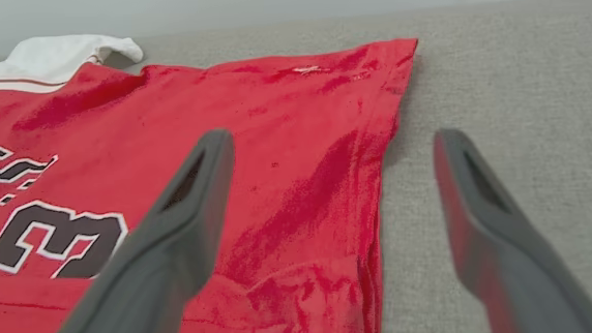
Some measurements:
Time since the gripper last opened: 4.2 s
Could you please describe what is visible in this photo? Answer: A piece of clothing that looks like a sports jersey lies on a plain, textured surface, with its printed lettering or numbering partly in view at the left. Two blurry gripper fingers reach into the picture from the lower left and lower right.
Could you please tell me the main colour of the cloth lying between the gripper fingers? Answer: The cloth is mainly red.
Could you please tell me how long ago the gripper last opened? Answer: 4.2 s ago
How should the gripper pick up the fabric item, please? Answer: Pinch a raised fold or edge of the cloth gently and lift it slowly so that it doesn't slip or snag.
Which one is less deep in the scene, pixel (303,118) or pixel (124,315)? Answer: Pixel (124,315).
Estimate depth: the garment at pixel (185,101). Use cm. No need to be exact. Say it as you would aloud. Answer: Thirty-six centimetres.
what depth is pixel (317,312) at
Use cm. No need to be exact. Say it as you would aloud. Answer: Twenty-two centimetres.
